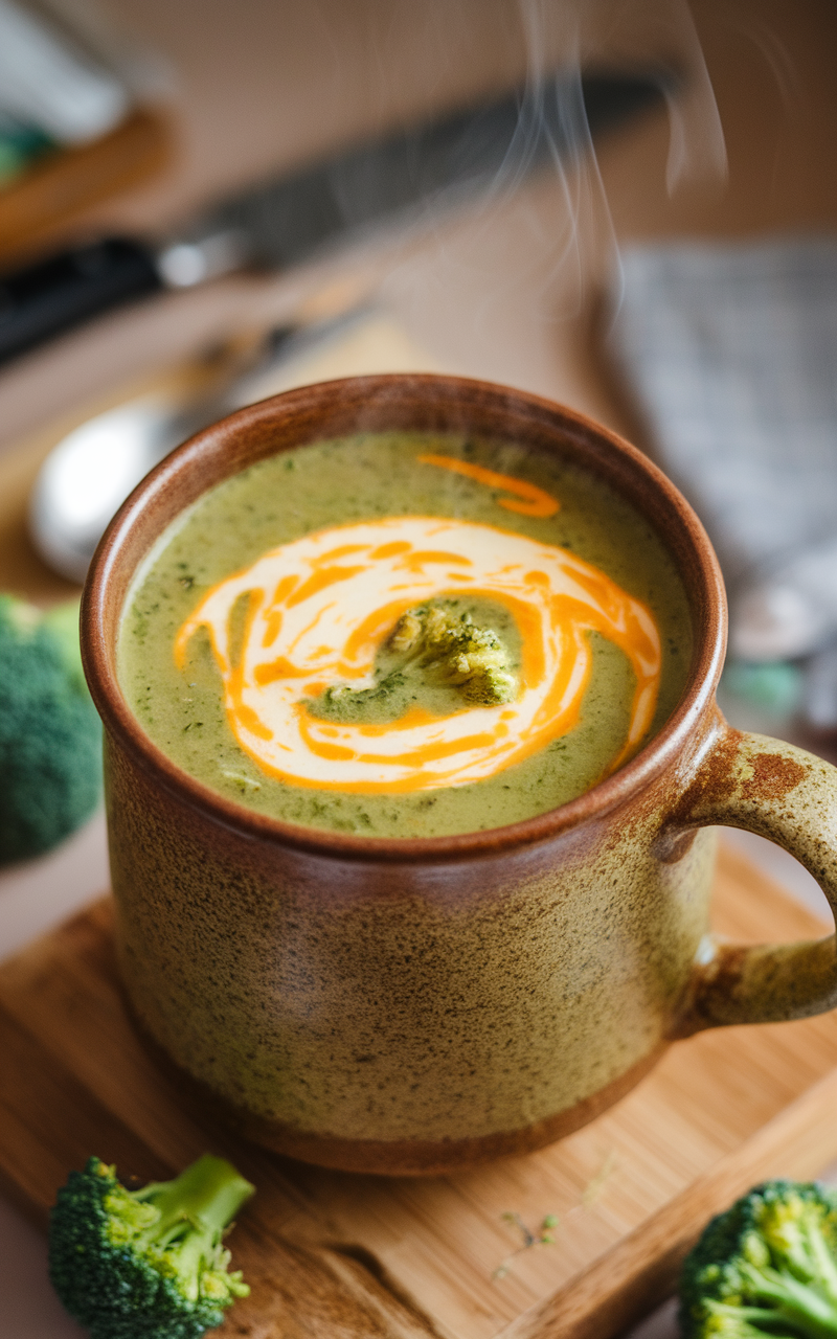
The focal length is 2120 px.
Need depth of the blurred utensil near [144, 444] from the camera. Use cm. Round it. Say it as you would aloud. Forty-three centimetres.
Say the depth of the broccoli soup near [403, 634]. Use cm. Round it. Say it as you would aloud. Twenty-nine centimetres.
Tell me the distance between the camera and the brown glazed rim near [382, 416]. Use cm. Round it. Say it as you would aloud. Thirty-one centimetres.
